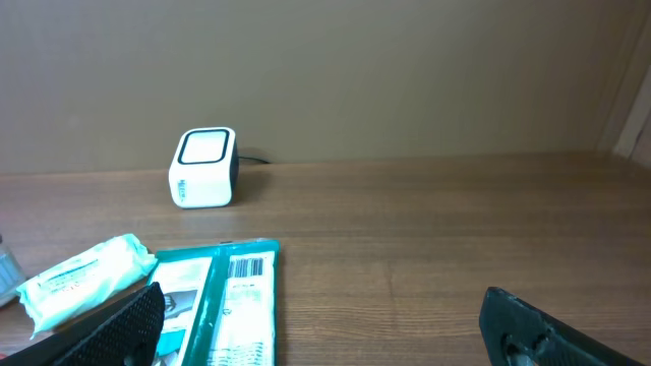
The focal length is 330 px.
**Check whether the green packet sits less than 0.6 m away from the jaw tips. (yes/no)**
yes

**Distance, please: fingertips to the pale pouch.**
0.338 m

